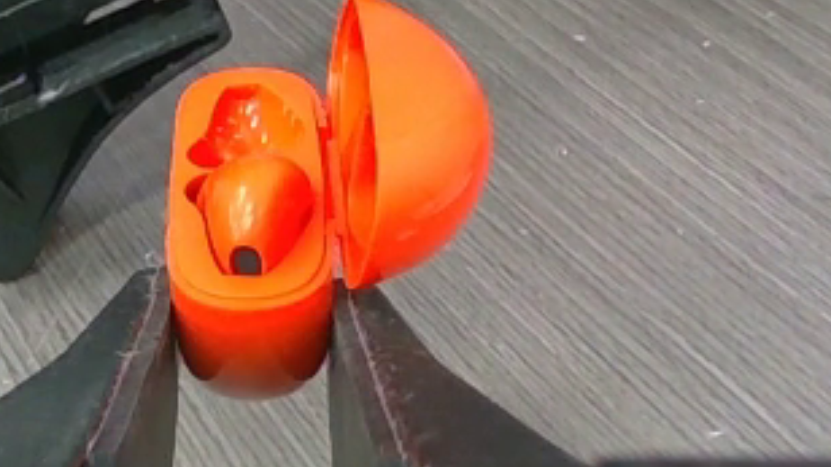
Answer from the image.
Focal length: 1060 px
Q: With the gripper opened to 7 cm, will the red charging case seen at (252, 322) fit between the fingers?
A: Yep.
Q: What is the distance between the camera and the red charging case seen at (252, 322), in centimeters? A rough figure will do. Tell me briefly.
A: Roughly 12 cm from the viewpoint.
